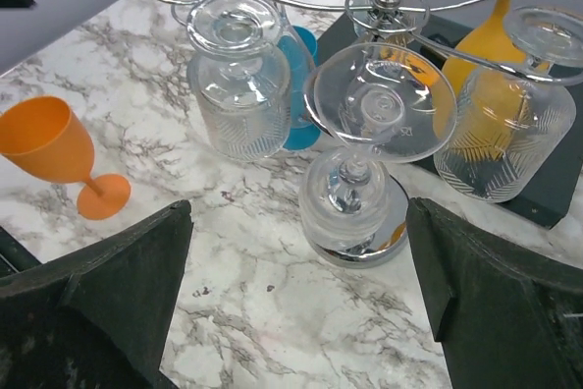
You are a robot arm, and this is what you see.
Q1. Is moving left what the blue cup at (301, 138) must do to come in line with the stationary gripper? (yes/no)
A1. No

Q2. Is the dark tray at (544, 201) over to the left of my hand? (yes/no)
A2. No

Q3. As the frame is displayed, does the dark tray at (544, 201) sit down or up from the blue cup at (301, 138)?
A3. down

